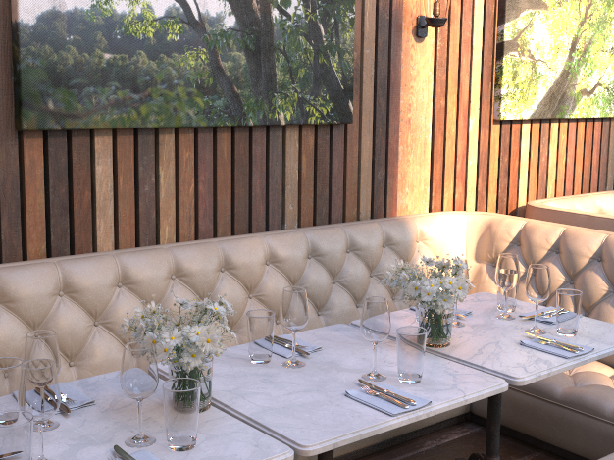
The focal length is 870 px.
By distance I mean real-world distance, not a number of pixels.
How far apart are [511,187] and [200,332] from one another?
11.1 feet

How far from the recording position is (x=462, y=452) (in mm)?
3696

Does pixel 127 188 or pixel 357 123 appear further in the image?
pixel 357 123

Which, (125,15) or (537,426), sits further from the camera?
(537,426)

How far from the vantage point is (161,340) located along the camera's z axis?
2209mm

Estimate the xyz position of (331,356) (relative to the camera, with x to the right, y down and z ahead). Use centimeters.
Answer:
(8, 41, 282)

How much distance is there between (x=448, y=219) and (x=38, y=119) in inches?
88.7

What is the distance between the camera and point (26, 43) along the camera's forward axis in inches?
127

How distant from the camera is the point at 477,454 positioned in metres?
3.36

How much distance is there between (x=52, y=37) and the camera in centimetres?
328

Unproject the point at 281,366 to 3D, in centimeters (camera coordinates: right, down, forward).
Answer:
(-8, 42, 272)

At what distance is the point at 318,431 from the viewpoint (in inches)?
87.7

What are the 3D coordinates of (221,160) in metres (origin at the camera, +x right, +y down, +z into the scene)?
(-0.38, -0.31, 3.90)

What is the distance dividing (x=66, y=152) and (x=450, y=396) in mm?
1846

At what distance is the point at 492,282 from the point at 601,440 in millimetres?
1209

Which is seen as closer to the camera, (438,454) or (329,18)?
(438,454)

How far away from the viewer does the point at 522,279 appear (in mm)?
4375

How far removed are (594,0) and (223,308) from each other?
4.05m

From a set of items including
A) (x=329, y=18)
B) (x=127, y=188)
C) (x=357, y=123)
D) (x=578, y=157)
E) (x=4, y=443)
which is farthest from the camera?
(x=578, y=157)

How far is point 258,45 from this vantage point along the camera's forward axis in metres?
3.86

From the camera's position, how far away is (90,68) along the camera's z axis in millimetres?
3394

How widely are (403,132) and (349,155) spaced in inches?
16.0

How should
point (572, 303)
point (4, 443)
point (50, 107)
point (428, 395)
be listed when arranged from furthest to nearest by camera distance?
point (50, 107), point (572, 303), point (428, 395), point (4, 443)
